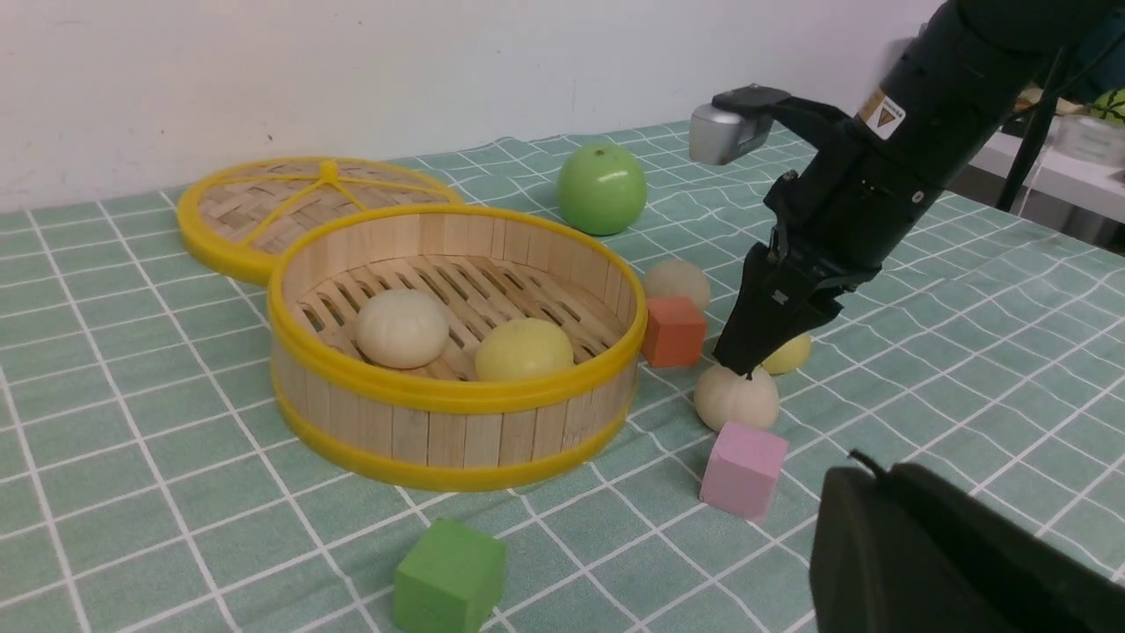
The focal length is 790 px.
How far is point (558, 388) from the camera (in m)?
0.399
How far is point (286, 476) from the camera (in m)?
0.394
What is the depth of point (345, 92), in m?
0.704
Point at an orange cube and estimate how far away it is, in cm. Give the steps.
Position in the image: (678, 322)
Endpoints: (674, 296), (674, 366)
Size in pixels = 366 − 296 = 70 px
True size ≈ 4.7 cm
Depth = focal length × true size ÷ size in pixels = 790 × 4.7 ÷ 70 = 53.0 cm
